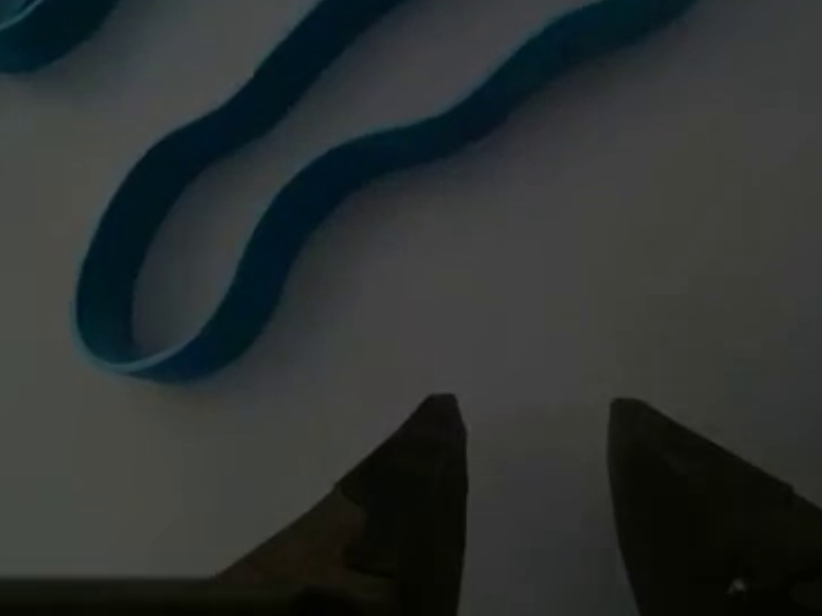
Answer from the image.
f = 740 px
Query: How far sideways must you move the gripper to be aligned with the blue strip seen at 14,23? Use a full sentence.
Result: Centering the tool tip on the blue strip seen at 14,23 calls for a sideways translation of 12.3 cm to the left.
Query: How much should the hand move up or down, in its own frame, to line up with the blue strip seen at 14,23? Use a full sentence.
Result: In the gripper frame, the vertical correction needed to align with the blue strip seen at 14,23 is 6.1 cm up.
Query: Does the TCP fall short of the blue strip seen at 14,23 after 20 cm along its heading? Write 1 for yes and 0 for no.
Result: 0
